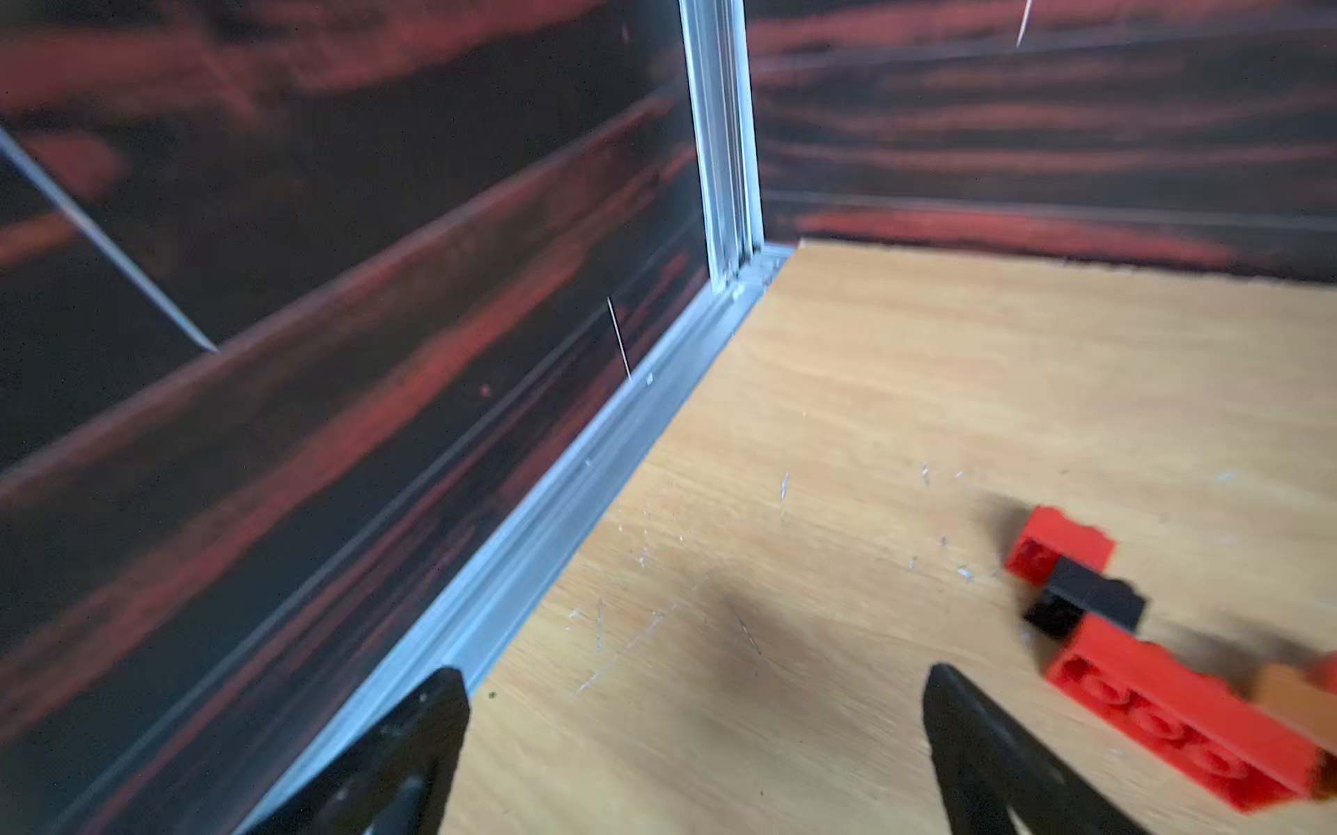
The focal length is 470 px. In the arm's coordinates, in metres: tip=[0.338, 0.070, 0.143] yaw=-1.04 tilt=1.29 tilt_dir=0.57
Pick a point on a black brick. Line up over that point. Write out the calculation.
Black brick: at (1092, 600)
Spot straight below the gripper: (732, 822)
Offset right in the image ~ 0.154 m
Offset up in the image ~ 0.057 m
Image right, in the arm's axes = (cos(yaw), sin(yaw)) = (cos(-1.04), sin(-1.04)) = (0.506, -0.862)
Image up, in the arm's axes = (-sin(yaw), cos(yaw)) = (0.862, 0.506)
Move = offset right * image right + offset up * image up = 0.154 * (0.506, -0.862) + 0.057 * (0.862, 0.506) = (0.127, -0.104) m
Goal = tip + move = (0.338, 0.070) + (0.127, -0.104) = (0.465, -0.034) m
Length of the move = sqrt(0.127**2 + (-0.104)**2) = 0.164 m
Lined up before moving (within 0.02 m)? 0.164 >= 0.02, so no
